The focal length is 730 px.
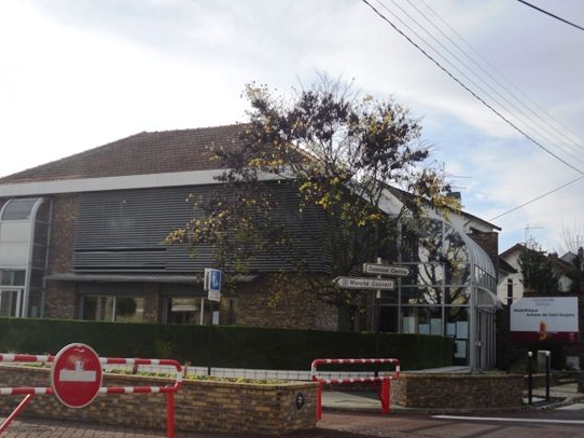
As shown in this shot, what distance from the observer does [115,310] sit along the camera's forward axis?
2815cm

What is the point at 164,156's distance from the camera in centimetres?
2968

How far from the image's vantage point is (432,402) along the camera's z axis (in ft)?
51.7

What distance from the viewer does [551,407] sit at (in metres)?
18.0

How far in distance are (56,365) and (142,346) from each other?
587 inches

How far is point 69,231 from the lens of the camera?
1169 inches

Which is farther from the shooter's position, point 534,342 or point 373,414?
point 534,342

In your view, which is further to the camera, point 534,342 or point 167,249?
point 534,342

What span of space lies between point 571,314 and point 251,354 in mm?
19936

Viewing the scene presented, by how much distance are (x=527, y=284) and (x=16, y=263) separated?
30.0 metres

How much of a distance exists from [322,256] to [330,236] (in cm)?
216

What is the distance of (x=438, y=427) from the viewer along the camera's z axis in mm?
12587

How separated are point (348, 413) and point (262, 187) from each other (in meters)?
9.07

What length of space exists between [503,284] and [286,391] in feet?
138

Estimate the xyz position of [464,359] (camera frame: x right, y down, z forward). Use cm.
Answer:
(655, 532, 2756)

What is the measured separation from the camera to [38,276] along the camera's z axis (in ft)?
97.9

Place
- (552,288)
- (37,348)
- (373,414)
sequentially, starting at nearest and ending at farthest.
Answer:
1. (373,414)
2. (37,348)
3. (552,288)

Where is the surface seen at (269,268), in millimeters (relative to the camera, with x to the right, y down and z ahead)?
(-751, 1665, 24627)

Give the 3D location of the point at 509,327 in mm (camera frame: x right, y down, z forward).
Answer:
(10770, 5373, 36165)

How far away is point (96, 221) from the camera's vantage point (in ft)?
94.8

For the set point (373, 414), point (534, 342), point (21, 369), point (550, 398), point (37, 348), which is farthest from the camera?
point (534, 342)

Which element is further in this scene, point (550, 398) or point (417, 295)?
point (417, 295)

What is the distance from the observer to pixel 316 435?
10.7 m
